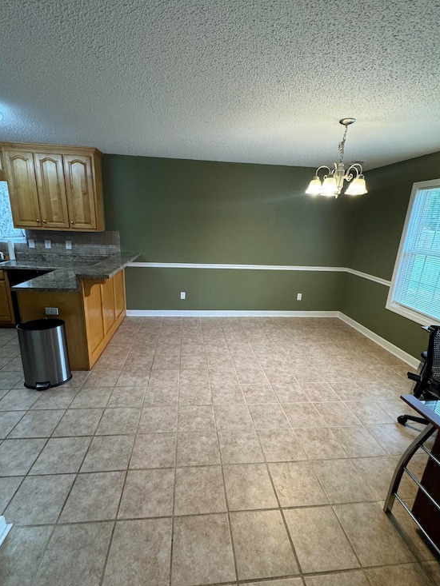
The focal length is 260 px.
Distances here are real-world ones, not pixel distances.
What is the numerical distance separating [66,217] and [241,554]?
3.98 metres

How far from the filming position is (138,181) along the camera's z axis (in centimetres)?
388

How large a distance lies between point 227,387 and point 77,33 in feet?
8.92

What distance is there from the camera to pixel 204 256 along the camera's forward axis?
169 inches

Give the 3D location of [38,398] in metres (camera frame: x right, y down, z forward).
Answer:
(-1.65, 0.96, 2.28)

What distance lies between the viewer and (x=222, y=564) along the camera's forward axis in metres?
1.23

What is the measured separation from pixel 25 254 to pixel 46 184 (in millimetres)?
1167

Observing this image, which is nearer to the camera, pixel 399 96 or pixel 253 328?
pixel 399 96

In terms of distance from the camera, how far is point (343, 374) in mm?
2965

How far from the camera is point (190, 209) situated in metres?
4.08

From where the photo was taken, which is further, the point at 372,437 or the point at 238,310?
the point at 238,310

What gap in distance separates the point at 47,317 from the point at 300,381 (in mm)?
2723

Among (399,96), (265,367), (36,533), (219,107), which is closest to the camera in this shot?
(36,533)

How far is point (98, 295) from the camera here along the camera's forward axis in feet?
9.89

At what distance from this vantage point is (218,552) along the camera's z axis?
1.28 meters

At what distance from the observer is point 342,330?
426 cm

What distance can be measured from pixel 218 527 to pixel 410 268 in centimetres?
356

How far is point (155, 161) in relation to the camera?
3850 mm

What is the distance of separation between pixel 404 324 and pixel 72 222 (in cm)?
467

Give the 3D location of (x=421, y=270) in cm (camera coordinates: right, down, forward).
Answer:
(249, -28, 322)

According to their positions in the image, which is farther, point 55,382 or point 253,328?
point 253,328

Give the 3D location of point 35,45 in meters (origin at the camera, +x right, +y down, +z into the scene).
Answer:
(-0.96, -1.29, 1.33)

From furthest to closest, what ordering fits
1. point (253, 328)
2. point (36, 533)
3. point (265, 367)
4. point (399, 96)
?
point (253, 328)
point (265, 367)
point (399, 96)
point (36, 533)
